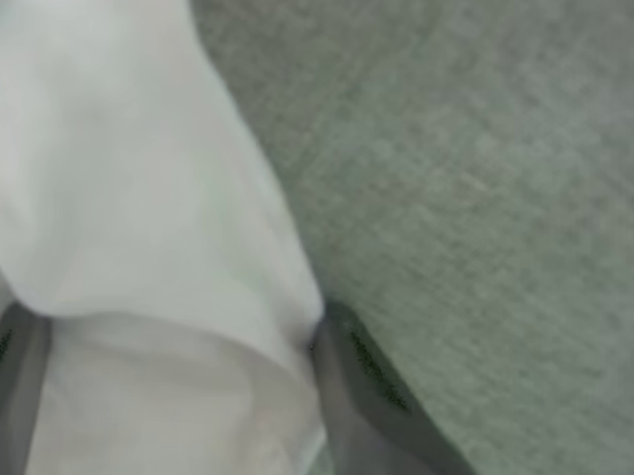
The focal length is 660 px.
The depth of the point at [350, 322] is 9.1 centimetres.
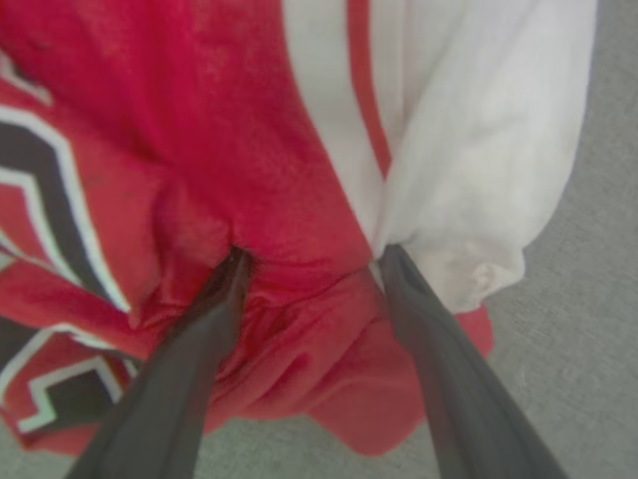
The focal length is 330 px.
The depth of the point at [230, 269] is 8.9 centimetres.
